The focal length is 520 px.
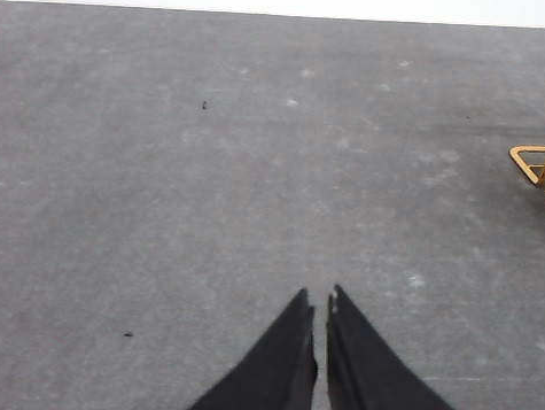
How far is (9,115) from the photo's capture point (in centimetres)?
42.9

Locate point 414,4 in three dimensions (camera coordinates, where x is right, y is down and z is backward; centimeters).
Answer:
(18.8, -26.6, -66.7)

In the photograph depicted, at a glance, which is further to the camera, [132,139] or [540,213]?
[132,139]

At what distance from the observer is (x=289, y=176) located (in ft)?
1.21

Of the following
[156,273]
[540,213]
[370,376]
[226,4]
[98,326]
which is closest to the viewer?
[370,376]

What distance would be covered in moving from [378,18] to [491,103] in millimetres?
261

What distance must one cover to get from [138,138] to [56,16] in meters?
0.33

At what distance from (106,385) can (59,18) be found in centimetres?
52.6

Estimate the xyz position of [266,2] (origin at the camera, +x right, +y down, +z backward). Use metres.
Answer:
(-0.008, -0.264, -0.674)

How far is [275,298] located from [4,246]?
0.15 meters

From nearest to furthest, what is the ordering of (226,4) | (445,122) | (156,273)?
1. (156,273)
2. (445,122)
3. (226,4)

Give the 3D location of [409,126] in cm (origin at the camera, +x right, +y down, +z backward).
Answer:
(11.7, -6.7, -43.6)

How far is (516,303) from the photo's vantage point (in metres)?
0.27

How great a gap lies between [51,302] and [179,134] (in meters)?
0.18

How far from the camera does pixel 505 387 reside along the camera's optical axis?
0.23m

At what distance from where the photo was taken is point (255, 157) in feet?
1.27

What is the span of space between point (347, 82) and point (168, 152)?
8.21 inches

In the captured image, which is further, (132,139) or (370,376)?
(132,139)

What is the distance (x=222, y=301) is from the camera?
0.27m

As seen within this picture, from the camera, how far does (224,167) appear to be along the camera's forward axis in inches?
14.88

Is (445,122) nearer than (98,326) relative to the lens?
No

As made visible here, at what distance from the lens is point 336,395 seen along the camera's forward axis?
0.335 ft

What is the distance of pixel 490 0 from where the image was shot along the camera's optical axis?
0.66 meters
